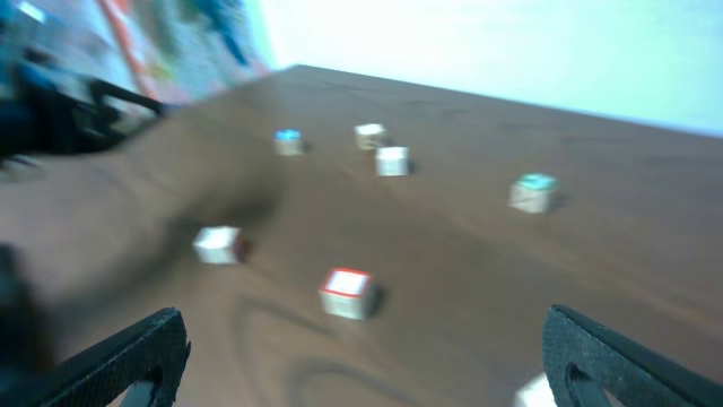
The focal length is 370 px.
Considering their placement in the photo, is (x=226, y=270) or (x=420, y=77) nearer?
(x=226, y=270)

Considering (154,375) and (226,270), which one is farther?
(226,270)

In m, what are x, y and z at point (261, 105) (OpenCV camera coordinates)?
(-0.214, -0.213, 0.813)

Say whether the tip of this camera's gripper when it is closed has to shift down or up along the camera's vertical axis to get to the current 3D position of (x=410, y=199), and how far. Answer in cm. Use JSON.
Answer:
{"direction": "up", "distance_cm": 3.7}

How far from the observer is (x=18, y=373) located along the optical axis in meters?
0.321

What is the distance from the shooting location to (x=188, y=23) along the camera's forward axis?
42.00 inches

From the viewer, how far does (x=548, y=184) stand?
38.9 cm

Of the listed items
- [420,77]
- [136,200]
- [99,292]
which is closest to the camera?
[99,292]

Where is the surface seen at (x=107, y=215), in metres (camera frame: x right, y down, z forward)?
(-0.359, 0.020, 0.522)

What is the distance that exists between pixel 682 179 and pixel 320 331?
1.433 ft

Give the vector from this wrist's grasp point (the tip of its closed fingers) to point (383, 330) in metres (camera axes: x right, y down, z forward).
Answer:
(0.022, 0.074, 0.213)

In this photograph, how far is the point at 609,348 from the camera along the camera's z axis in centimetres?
6.9

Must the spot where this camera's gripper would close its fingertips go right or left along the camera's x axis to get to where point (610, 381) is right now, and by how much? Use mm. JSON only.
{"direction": "right", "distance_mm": 47}

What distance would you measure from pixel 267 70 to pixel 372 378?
3.902ft

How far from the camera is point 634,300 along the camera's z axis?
0.978 feet

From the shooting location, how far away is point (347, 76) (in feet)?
2.951

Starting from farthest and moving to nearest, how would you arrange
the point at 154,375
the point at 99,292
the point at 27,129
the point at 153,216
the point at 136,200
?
the point at 136,200 → the point at 153,216 → the point at 99,292 → the point at 27,129 → the point at 154,375

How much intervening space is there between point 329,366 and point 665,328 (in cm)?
25.9

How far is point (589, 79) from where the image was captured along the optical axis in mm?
578

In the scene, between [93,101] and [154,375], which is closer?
[154,375]

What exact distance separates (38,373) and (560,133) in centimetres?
66.2

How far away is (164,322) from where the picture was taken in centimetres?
8.8

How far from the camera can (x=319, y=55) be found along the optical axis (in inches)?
40.65

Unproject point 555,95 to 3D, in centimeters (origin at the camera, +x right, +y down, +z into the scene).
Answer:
(33.8, -18.1, 62.4)

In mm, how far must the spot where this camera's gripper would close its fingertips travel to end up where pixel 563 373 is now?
49

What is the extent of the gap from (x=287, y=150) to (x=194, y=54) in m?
0.735

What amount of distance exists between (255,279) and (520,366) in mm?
253
